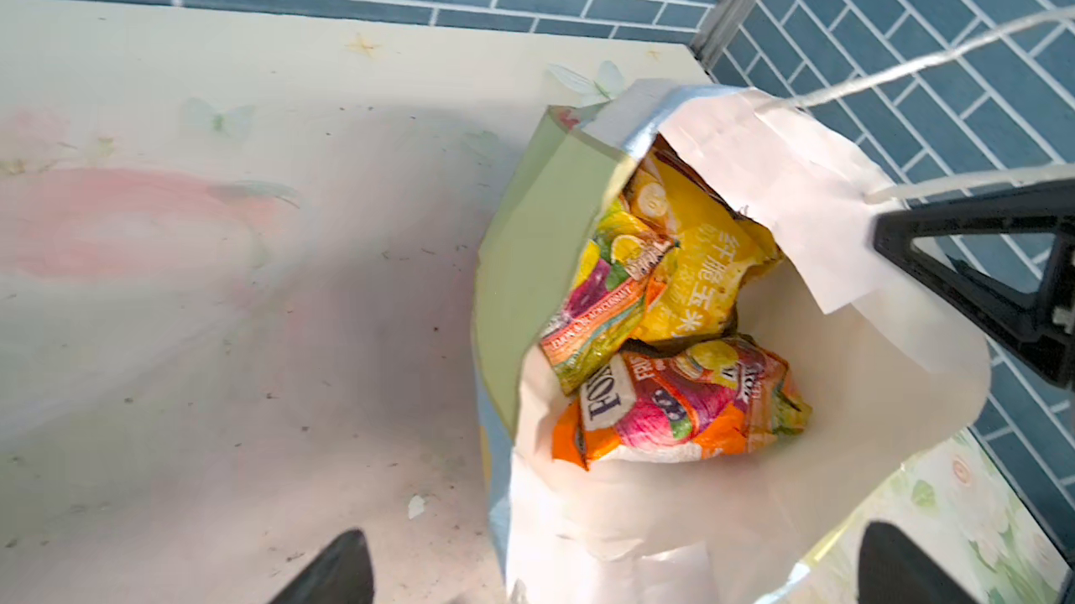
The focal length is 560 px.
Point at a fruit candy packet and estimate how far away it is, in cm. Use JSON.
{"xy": [704, 403], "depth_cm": 29.2}
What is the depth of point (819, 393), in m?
0.304
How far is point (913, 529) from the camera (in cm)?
48.4
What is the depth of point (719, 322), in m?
0.387
